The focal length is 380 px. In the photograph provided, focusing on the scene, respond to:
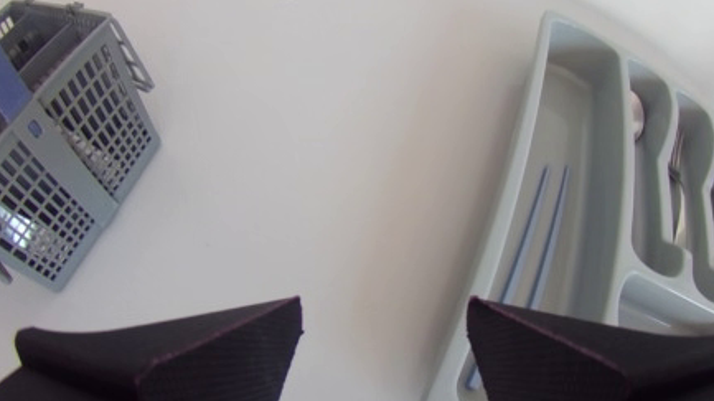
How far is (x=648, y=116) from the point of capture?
0.938ft

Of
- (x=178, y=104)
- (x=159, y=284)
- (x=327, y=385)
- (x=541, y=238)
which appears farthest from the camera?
(x=178, y=104)

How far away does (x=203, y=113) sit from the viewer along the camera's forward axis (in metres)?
0.28

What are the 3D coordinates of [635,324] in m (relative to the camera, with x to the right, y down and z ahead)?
(0.190, 0.085, 0.195)

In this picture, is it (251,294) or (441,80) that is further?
(441,80)

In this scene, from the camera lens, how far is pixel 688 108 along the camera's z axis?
0.27m

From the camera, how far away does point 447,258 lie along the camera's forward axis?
0.23 metres

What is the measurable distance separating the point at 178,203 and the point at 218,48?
0.550ft

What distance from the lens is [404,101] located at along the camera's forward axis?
0.29 meters

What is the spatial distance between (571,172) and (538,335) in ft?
0.80

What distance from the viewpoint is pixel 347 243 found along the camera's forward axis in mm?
230

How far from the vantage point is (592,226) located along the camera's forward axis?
0.743 feet

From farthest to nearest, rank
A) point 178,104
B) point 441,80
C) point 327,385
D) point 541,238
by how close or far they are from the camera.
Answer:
point 441,80
point 178,104
point 541,238
point 327,385

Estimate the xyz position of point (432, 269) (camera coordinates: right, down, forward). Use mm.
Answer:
(46, 43, 224)

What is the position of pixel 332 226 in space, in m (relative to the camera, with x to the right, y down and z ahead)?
(-0.016, 0.017, 0.235)

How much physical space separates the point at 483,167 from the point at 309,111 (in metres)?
0.14

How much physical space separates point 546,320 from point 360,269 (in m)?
0.15

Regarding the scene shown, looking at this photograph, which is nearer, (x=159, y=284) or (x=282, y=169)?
(x=159, y=284)

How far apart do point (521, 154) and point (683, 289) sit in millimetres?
149

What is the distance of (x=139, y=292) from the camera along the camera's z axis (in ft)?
0.67

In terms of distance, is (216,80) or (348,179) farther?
(216,80)

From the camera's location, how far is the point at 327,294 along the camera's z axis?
21.3cm
